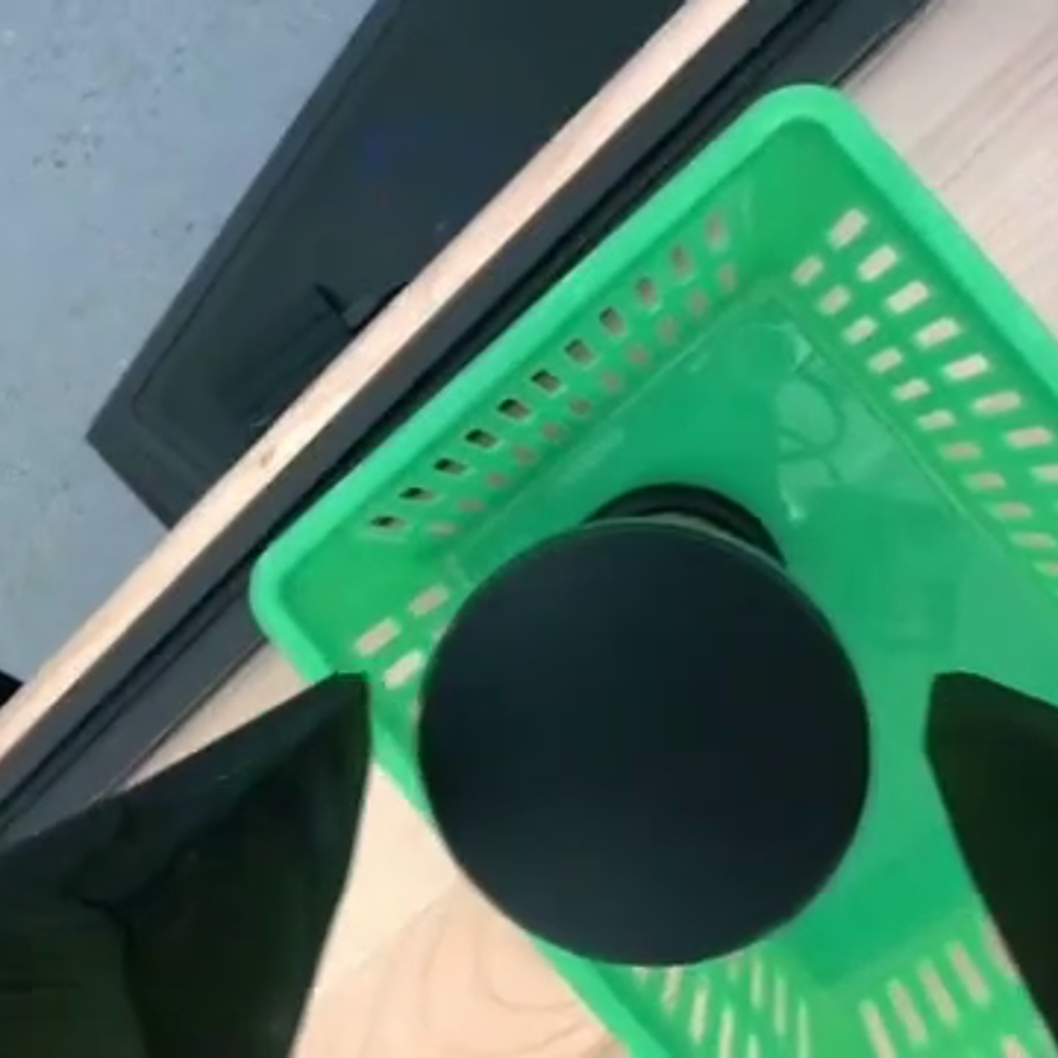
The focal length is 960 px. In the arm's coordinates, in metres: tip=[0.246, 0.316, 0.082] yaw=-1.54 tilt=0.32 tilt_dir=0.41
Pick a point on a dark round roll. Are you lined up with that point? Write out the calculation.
Dark round roll: pixel (645, 733)
Spot straight below the gripper: (645, 705)
Error right in the picture ≈ 0.000 m
Error up in the picture ≈ 0.000 m
Picture right, in the arm's axes = (cos(yaw), sin(yaw)) = (cos(-1.54), sin(-1.54)) = (0.031, -1.000)
Picture up, in the arm's axes = (-sin(yaw), cos(yaw)) = (1.000, 0.031)
Move = error right × picture right + error up × picture up = 0.000 × (0.031, -1.000) + 0.000 × (1.000, 0.031) = (0.000, 0.000) m
New position = tip + move = (0.246, 0.316) + (0.000, 0.000) = (0.246, 0.316) m
Distance to move = √(0.000² + 0.000²) = 0.000 m
Lined up (within 0.02 m)? 0.000 < 0.02, so yes
